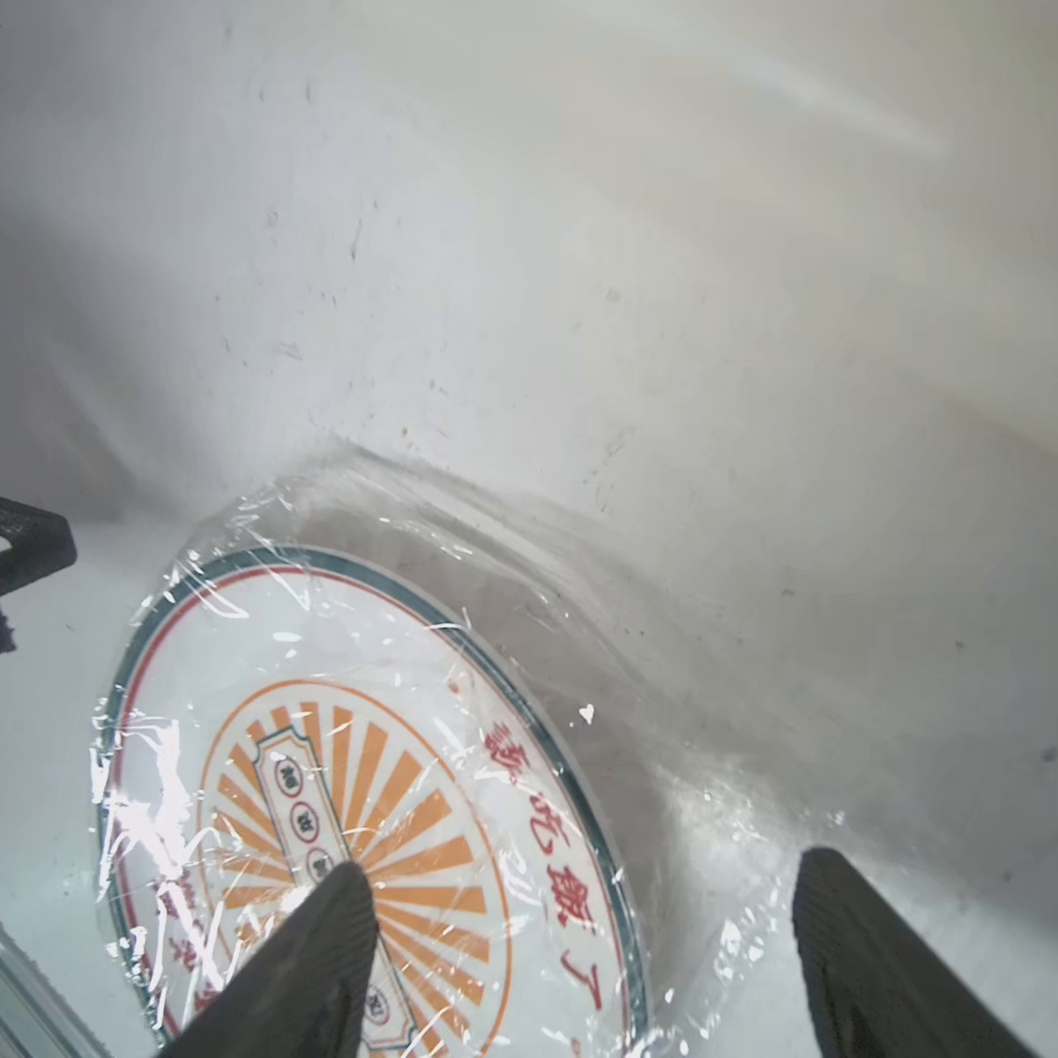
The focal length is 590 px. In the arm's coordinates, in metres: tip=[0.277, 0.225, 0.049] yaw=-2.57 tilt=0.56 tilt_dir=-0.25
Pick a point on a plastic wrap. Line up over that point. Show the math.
Plastic wrap: pixel (712, 795)
Spot straight below the gripper: (586, 772)
Offset right in the picture ≈ 0.026 m
Offset up in the picture ≈ -0.002 m
Picture right, in the arm's axes = (cos(yaw), sin(yaw)) = (cos(-2.57), sin(-2.57)) = (-0.841, -0.541)
Picture up, in the arm's axes = (-sin(yaw), cos(yaw)) = (0.541, -0.841)
Move = offset right × picture right + offset up × picture up = 0.026 × (-0.841, -0.541) + (-0.002) × (0.541, -0.841) = (-0.023, -0.012) m
Target = tip + move = (0.277, 0.225) + (-0.023, -0.012) = (0.254, 0.213) m
Length of the move = √((-0.023)² + (-0.012)²) = 0.026 m
Lined up before the move (within 0.02 m)? 0.026 ≥ 0.02, so no
